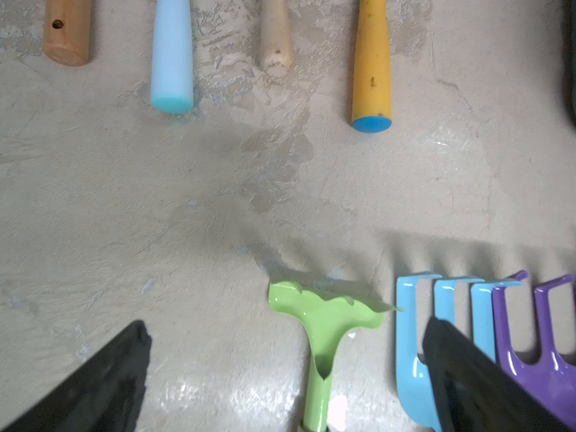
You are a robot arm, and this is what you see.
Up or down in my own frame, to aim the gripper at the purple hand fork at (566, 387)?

Down.

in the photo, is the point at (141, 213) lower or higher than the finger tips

Higher.

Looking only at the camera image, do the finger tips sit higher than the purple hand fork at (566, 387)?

Yes.

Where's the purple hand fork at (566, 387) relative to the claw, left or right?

Right.

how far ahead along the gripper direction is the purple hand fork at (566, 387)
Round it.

4 centimeters.

